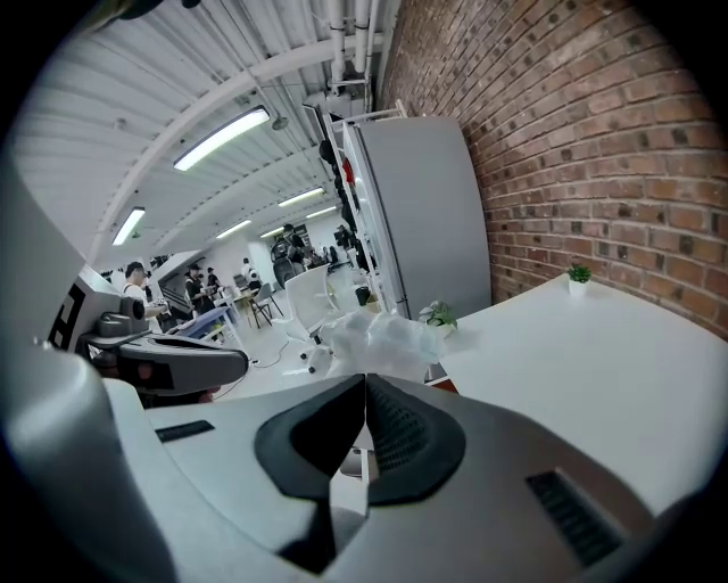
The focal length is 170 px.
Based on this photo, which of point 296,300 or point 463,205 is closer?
point 463,205

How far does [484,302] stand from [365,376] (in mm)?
1006

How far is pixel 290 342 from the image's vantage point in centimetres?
223.3

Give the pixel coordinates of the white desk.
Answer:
[593, 376]

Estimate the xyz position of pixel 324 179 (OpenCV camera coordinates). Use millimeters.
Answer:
(-969, -2569, 3506)

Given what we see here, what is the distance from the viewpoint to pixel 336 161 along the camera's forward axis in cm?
108.1

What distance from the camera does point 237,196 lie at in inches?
115.97

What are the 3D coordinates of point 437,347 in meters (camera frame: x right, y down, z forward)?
(0.056, 0.046, 0.128)

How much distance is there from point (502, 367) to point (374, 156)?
0.826 m

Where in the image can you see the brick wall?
(593, 138)

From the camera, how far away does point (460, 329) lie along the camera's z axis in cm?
39.2

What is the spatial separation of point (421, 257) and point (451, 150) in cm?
54.0

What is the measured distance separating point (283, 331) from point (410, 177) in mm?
1556

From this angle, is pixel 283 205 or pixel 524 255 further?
pixel 283 205

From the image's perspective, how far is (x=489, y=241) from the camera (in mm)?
831

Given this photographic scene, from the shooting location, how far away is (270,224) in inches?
144.59

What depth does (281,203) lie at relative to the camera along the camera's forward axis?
11.397 feet

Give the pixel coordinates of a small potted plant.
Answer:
(578, 273)

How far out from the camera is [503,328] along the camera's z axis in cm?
33.9
